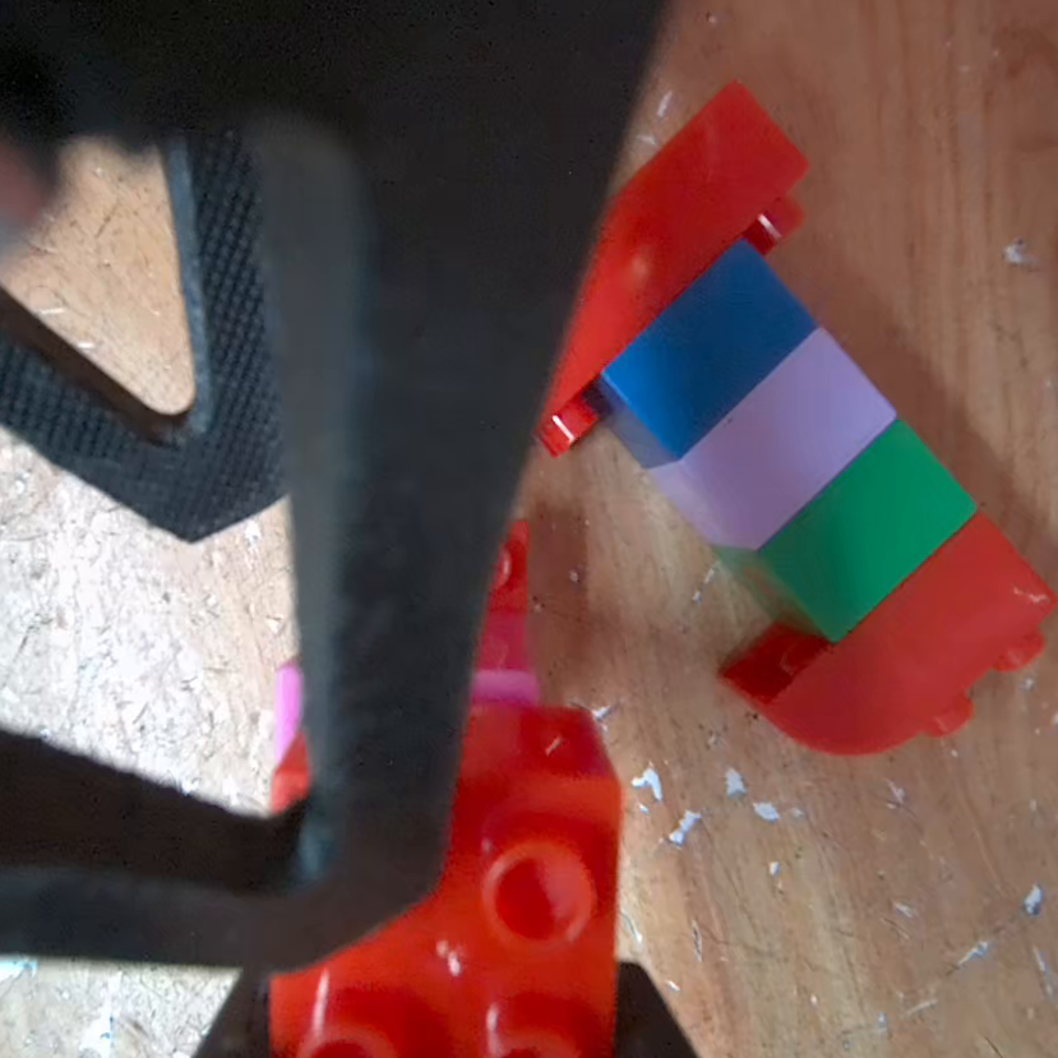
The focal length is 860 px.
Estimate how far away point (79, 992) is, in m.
0.189
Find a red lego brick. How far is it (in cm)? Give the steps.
Position in the image: (863, 693)
Opposite edges: (777, 725), (1042, 582)
Span in pixels = √((1042 - 777)² + (725 - 582)²) = 301 px
Physical span ≈ 4.9 cm
Distance = focal length × physical span / span in pixels = 860 × 4.9 / 301 = 14.0 cm
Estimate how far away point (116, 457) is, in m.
0.080
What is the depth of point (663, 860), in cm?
17.9
